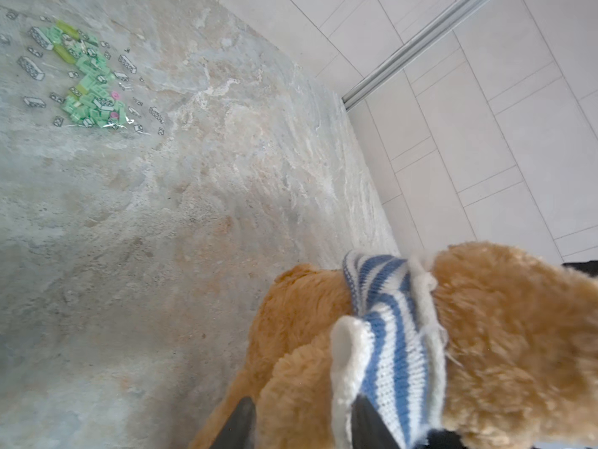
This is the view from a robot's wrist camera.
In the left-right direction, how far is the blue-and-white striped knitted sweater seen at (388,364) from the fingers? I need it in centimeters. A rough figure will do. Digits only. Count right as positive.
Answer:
+3
